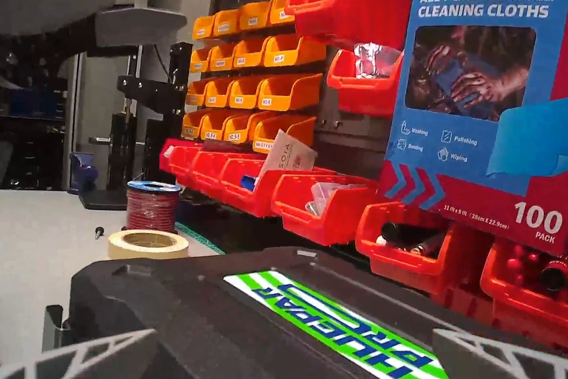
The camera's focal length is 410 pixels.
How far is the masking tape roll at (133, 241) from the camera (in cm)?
57.9
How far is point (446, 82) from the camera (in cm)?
34.6
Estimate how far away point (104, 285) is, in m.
0.28
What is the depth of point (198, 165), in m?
0.72
